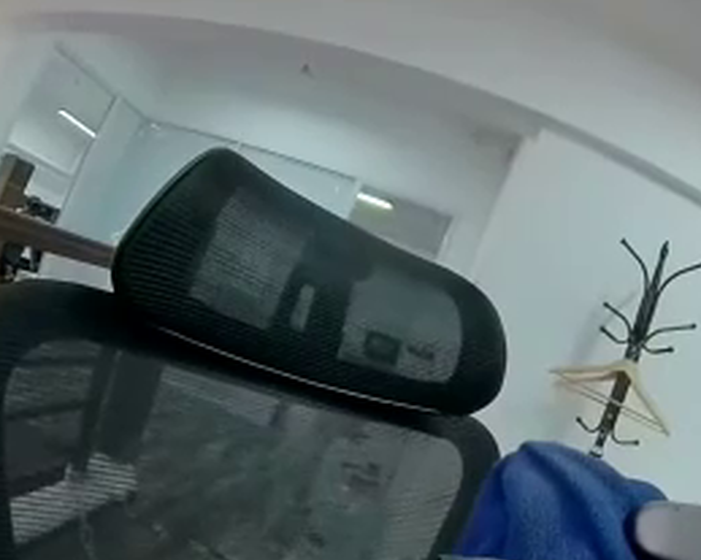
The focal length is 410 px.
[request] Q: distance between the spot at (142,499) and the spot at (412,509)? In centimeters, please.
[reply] 26.6 centimeters
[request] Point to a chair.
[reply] (188,463)
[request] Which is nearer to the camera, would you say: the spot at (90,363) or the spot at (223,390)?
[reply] the spot at (90,363)
